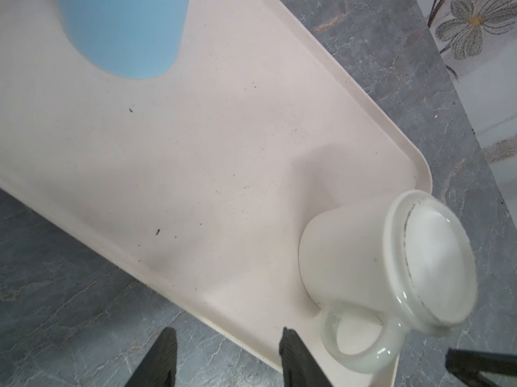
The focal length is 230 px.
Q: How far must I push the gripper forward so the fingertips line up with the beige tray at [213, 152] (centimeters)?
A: Projected onto the approach axis, the distance from the fingertips to the beige tray comes to 11.9 cm.
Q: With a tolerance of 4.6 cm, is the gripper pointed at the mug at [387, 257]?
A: no
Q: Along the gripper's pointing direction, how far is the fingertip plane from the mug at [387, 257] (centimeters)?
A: To be level with the mug at [387, 257], the gripper must still advance 3.8 cm.
